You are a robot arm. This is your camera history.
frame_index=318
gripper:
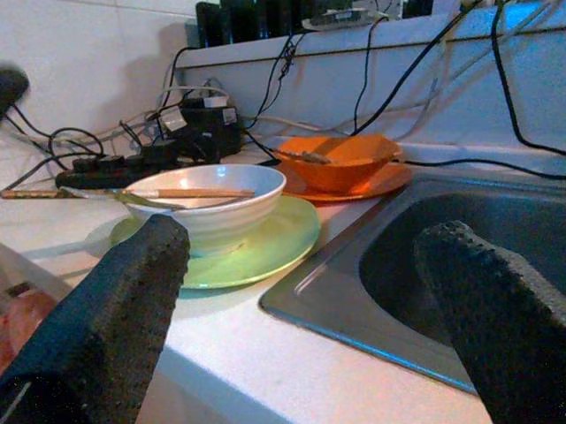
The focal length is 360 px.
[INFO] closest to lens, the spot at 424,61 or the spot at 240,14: The spot at 424,61.
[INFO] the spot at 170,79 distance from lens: 0.908 meters.
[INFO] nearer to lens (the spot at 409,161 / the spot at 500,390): The spot at 500,390.
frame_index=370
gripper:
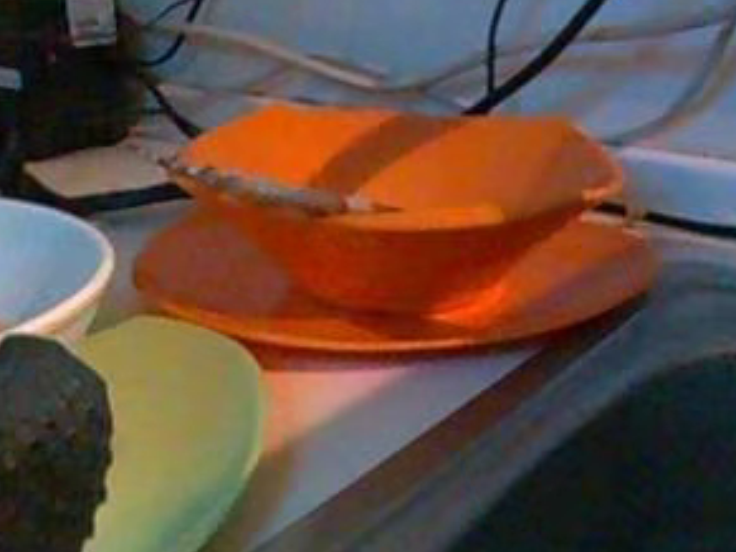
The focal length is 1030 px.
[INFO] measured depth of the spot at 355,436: 0.323 meters.
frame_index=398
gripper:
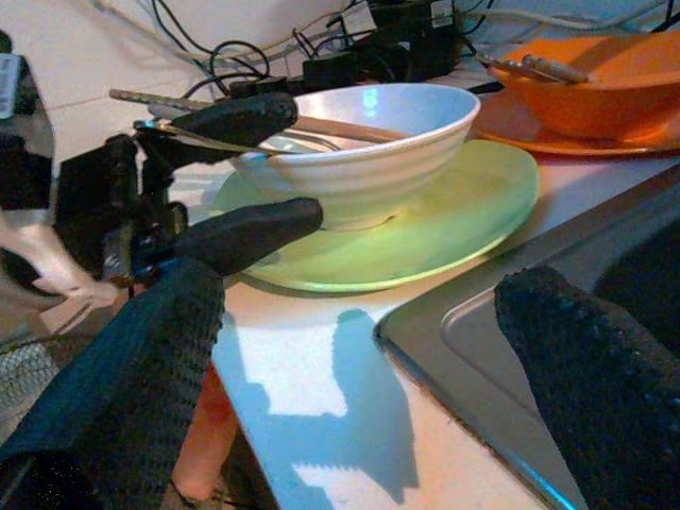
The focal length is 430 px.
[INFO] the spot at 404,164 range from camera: 0.207 meters.
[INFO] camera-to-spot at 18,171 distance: 0.146 meters.
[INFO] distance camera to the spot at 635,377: 0.061 meters.
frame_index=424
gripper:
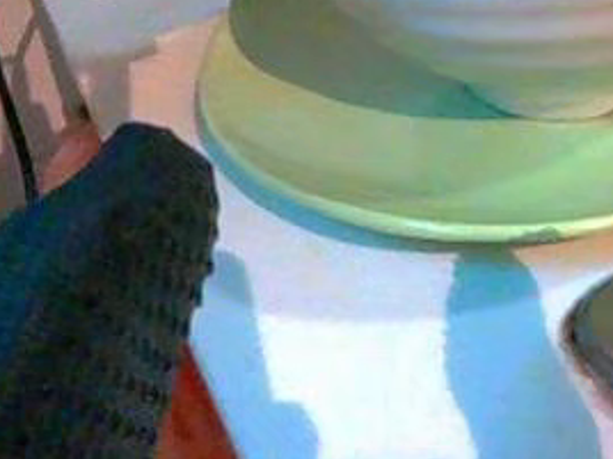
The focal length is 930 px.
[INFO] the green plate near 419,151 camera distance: 0.238 meters.
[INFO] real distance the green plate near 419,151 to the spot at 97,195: 0.161 meters.
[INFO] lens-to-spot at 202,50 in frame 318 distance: 0.835 meters.
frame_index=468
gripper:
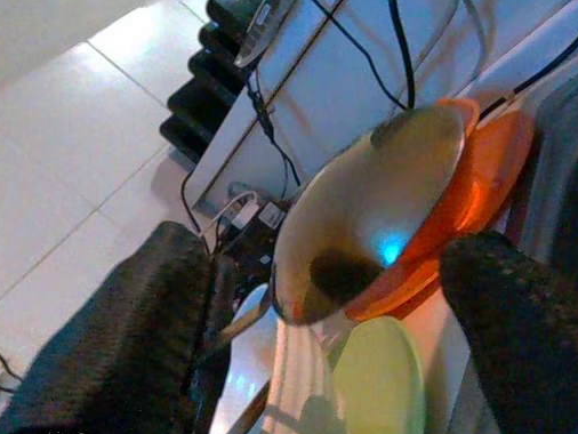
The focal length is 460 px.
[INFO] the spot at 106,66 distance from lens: 0.947 meters.
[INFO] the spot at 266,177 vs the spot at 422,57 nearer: The spot at 422,57.
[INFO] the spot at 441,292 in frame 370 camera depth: 0.391 meters.
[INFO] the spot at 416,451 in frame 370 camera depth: 0.313 meters.
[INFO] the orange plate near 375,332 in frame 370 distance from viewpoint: 0.388 meters.
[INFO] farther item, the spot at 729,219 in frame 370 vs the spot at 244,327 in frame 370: The spot at 729,219 in frame 370.
